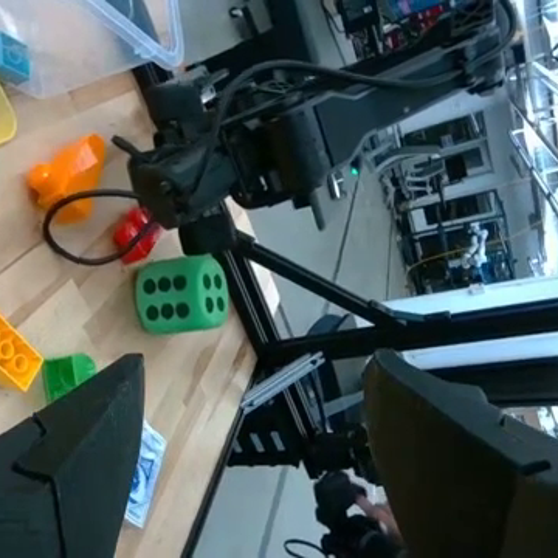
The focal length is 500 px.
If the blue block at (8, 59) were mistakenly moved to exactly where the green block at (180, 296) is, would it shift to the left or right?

Right.

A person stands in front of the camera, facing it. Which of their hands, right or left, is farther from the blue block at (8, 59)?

Left.

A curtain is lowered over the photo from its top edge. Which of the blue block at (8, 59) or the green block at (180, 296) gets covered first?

The blue block.

